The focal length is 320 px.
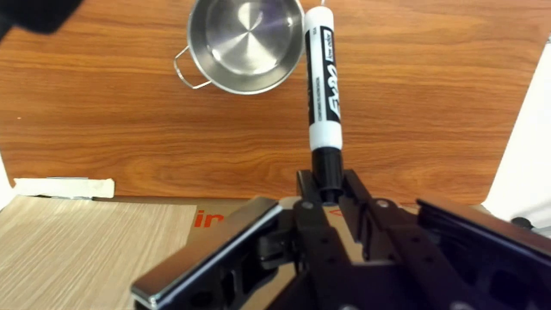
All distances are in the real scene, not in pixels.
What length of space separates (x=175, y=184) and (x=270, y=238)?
30.8cm

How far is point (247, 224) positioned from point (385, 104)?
29.2 cm

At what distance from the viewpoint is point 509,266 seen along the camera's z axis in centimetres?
9.8

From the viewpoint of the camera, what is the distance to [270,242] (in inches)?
4.22

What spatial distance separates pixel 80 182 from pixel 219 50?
238 mm

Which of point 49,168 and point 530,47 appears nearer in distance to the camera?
point 530,47

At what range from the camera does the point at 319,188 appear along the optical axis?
15.4 centimetres

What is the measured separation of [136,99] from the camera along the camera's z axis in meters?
0.347

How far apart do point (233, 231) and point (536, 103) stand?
1.435 feet

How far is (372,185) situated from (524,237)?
298mm

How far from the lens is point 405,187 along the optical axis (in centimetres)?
40.0

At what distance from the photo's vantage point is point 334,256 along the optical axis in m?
0.092

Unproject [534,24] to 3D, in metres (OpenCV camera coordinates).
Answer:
(0.265, -0.135, 0.325)

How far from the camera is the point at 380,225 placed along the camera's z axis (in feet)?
0.358

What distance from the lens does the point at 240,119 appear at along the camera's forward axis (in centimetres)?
35.9

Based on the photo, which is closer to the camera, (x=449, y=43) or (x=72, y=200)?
(x=449, y=43)

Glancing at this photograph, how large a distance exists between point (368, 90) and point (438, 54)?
3.14 inches

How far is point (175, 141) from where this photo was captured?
36.8cm

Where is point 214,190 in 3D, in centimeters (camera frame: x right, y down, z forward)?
(-7.7, 4.2, 39.6)

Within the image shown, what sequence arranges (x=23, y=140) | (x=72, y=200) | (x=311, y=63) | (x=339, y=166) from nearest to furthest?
(x=339, y=166)
(x=311, y=63)
(x=23, y=140)
(x=72, y=200)

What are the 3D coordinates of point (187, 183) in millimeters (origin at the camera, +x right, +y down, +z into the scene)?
(-110, 34, 391)

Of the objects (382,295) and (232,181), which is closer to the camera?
(382,295)

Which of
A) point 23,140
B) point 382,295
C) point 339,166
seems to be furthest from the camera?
point 23,140
